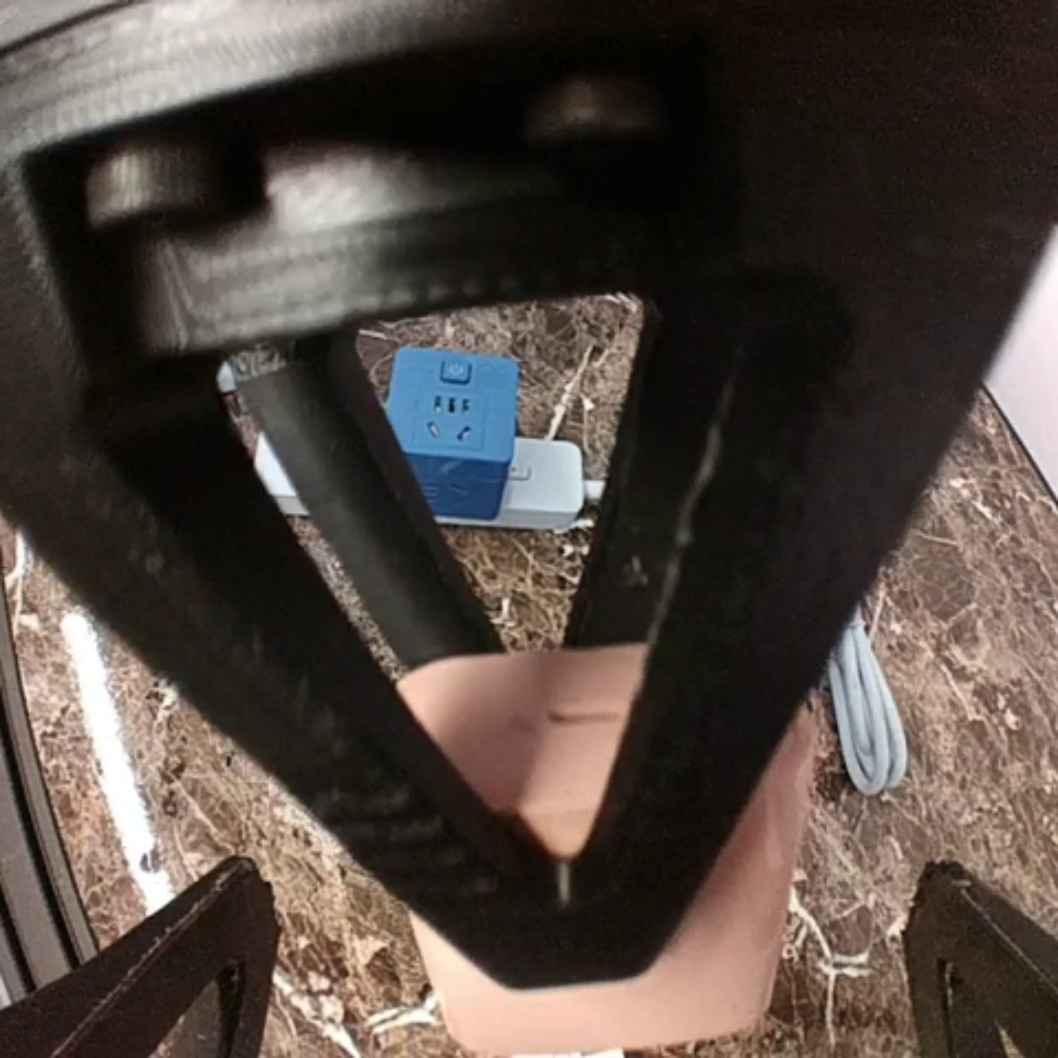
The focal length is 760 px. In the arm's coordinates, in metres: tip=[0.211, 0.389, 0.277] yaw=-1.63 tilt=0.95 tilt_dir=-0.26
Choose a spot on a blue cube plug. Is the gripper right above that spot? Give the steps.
Blue cube plug: pixel (452, 402)
Where the gripper would land: (594, 913)
Error right in the picture ≈ -0.018 m
Error up in the picture ≈ 0.207 m
Picture right, in the arm's axes = (cos(yaw), sin(yaw)) = (cos(-1.63), sin(-1.63)) = (-0.059, -0.998)
Picture up, in the arm's axes = (-sin(yaw), cos(yaw)) = (0.998, -0.059)
Move = error right × picture right + error up × picture up = -0.018 × (-0.059, -0.998) + 0.207 × (0.998, -0.059) = (0.208, 0.006) m
New position = tip + move = (0.211, 0.389) + (0.208, 0.006) = (0.419, 0.395) m
Distance to move = √(0.208² + 0.006²) = 0.208 m
Lined up (within 0.02 m)? 0.208 ≥ 0.02, so no
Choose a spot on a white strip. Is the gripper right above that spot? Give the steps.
White strip: pixel (100, 715)
Where the gripper would land: (594, 913)
Error right in the picture ≈ -0.180 m
Error up in the picture ≈ 0.064 m
Picture right, in the arm's axes = (cos(yaw), sin(yaw)) = (cos(-1.63), sin(-1.63)) = (-0.059, -0.998)
Picture up, in the arm's axes = (-sin(yaw), cos(yaw)) = (0.998, -0.059)
Move = error right × picture right + error up × picture up = -0.180 × (-0.059, -0.998) + 0.064 × (0.998, -0.059) = (0.074, 0.176) m
New position = tip + move = (0.211, 0.389) + (0.074, 0.176) = (0.285, 0.565) m
Distance to move = √(0.074² + 0.176²) = 0.191 m
Lined up (within 0.02 m)? 0.191 ≥ 0.02, so no
